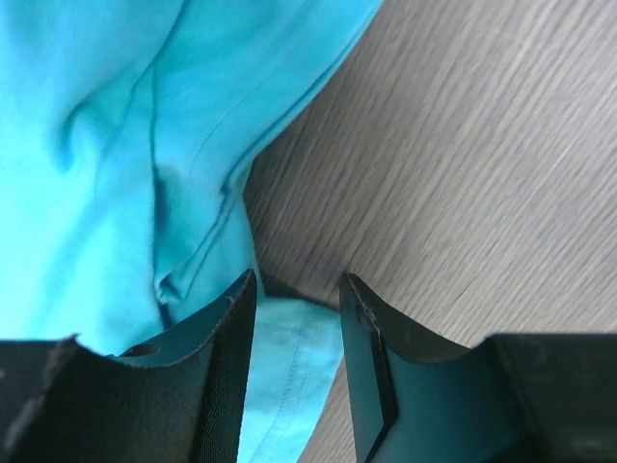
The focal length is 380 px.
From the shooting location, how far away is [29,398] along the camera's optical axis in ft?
0.102

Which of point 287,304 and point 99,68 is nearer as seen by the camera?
point 99,68

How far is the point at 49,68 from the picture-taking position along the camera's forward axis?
11.0cm

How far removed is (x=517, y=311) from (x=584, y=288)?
2.4 cm

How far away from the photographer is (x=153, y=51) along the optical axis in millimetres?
118

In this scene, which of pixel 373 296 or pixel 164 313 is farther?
pixel 164 313

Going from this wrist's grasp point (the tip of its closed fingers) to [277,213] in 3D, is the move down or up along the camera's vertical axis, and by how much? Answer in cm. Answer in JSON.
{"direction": "up", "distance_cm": 2.6}

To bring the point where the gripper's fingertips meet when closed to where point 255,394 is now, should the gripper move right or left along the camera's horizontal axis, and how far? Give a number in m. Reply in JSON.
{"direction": "left", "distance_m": 0.020}

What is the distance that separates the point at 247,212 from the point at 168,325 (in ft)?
0.197

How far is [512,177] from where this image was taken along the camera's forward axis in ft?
0.423

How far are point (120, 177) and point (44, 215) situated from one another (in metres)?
0.036

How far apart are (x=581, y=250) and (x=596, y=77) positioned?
2.25 inches

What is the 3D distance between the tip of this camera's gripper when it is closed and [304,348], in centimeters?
3.3

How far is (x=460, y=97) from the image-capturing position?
124 mm

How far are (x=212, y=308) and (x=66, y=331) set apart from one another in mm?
86

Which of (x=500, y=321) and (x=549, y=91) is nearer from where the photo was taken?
(x=549, y=91)

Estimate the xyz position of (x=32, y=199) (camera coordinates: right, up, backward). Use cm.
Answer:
(-9.9, 1.2, -13.3)

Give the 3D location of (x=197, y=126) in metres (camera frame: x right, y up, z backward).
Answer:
(-0.035, 0.033, -0.118)

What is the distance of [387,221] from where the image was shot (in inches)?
5.58

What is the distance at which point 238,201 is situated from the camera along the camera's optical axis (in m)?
0.137

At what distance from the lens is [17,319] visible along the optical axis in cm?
15.3

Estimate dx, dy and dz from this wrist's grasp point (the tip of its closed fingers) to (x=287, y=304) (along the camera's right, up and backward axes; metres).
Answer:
(-0.006, -0.011, -0.007)

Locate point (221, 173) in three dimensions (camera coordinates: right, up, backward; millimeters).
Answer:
(-27, 18, -116)

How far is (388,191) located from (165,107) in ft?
0.268

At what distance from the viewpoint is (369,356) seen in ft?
0.274
